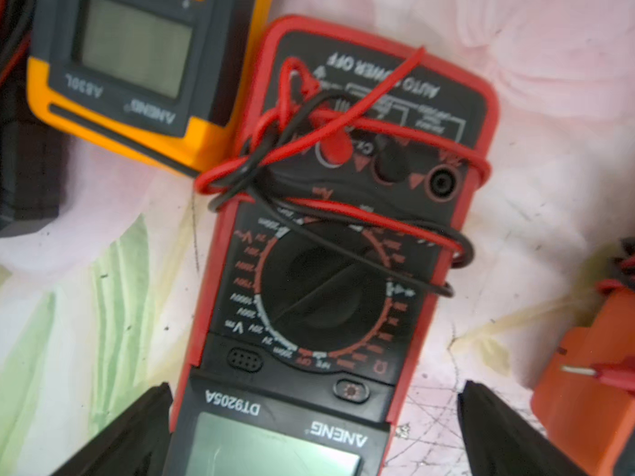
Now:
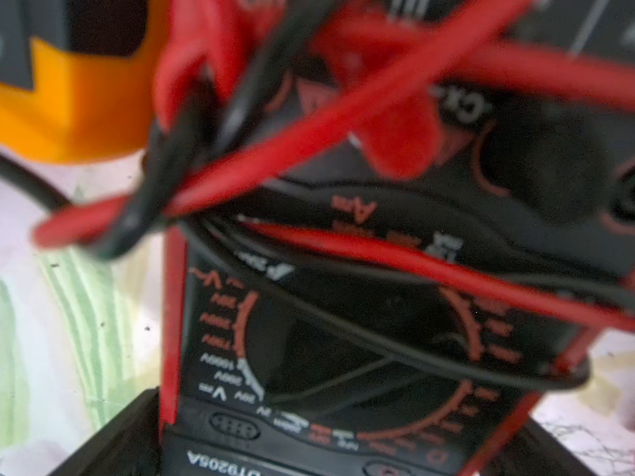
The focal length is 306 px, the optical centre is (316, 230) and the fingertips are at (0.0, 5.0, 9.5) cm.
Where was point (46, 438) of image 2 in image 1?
[31, 472]
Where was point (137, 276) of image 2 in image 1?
[167, 283]
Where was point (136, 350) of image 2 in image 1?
[153, 351]
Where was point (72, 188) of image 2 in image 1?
[135, 219]
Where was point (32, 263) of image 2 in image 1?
[85, 275]
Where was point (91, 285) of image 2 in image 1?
[129, 292]
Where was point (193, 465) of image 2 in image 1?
[208, 404]
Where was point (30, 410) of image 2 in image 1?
[27, 436]
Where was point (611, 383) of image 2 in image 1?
[500, 345]
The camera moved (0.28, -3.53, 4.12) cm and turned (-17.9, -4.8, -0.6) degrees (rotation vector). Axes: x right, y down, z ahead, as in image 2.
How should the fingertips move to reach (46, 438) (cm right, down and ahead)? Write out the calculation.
In image 1: (31, 472)
Lens distortion: small
With the camera's turn undone = (31, 472) rotated by (17.9, 4.8, 0.6) degrees = (113, 333)
Disparity in y = 333 − 438 = -105 px
Pixels from centre = 333 − 230 = 103 px
Depth = (focal length × move down − pixels from centre × move ahead) ÷ disparity = (306 × (-3.53) − 103 × 4.12) ÷ (-105) = (-1080.18 − 424.36) ÷ (-105) = -1504.54 ÷ (-105) = 14.3 cm
Right of the camera ≈ -12.7 cm
Down from the camera ≈ 9.2 cm
Offset = (right, down, depth) − fingertips = (-12.7, 9.2, 14.3) − (0.0, 5.0, 9.5) = (-12.7, 4.2, 4.8) cm
Is that point where the fingertips would close? no
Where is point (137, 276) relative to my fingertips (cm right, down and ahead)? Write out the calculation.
In image 1: (167, 283)
Lens distortion: small
With the camera's turn undone = (167, 283) rotated by (17.9, 4.8, 0.6) degrees = (198, 185)
Disparity in y = 185 − 276 = -91 px
Pixels from centre = 185 − 230 = -45 px
Depth = (focal length × move down − pixels from centre × move ahead) ÷ disparity = (306 × (-3.53) − (-45) × 4.12) ÷ (-91) = (-1080.18 − (-185.4)) ÷ (-91) = -894.78 ÷ (-91) = 9.8 cm
Right of the camera = (x − centre x) × depth ÷ focal length = (137 − 316) × 9.8 ÷ 306 = -5.7 cm
Down from the camera = (y − centre y) × depth ÷ focal length = (276 − 230) × 9.8 ÷ 306 = 1.5 cm
Offset = (right, down, depth) − fingertips = (-5.7, 1.5, 9.8) − (0.0, 5.0, 9.5) = (-5.7, -3.5, 0.3) cm
Is that point where the fingertips would close? no
